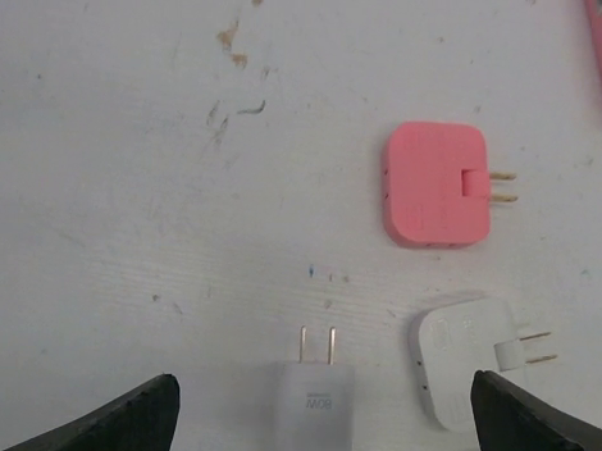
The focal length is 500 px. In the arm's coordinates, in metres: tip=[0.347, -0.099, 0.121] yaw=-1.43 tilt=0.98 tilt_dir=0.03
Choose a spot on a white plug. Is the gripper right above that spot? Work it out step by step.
White plug: pixel (315, 391)
Going straight down, the gripper lands at: (310, 376)
Offset right in the picture: about 0.002 m
Offset up in the picture: about -0.006 m
Picture right, in the arm's axes = (cos(yaw), sin(yaw)) = (cos(-1.43), sin(-1.43)) = (0.140, -0.990)
Picture up, in the arm's axes = (-sin(yaw), cos(yaw)) = (0.990, 0.140)
Move = offset right * picture right + offset up * picture up = 0.002 * (0.140, -0.990) + (-0.006) * (0.990, 0.140) = (-0.006, -0.003) m
Goal = tip + move = (0.347, -0.099) + (-0.006, -0.003) = (0.341, -0.102) m
Distance to move = sqrt((-0.006)^2 + (-0.003)^2) = 0.007 m
Lined up (within 0.02 m)? 0.007 < 0.02, so yes
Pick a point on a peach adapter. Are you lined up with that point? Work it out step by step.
Peach adapter: pixel (438, 195)
Going straight down, the gripper lands at: (310, 376)
Offset right in the picture: about 0.067 m
Offset up in the picture: about 0.091 m
Picture right, in the arm's axes = (cos(yaw), sin(yaw)) = (cos(-1.43), sin(-1.43)) = (0.140, -0.990)
Picture up, in the arm's axes = (-sin(yaw), cos(yaw)) = (0.990, 0.140)
Move = offset right * picture right + offset up * picture up = 0.067 * (0.140, -0.990) + 0.091 * (0.990, 0.140) = (0.099, -0.054) m
Goal = tip + move = (0.347, -0.099) + (0.099, -0.054) = (0.446, -0.153) m
Distance to move = sqrt(0.099^2 + (-0.054)^2) = 0.113 m
Lined up (within 0.02 m)? 0.113 >= 0.02, so no
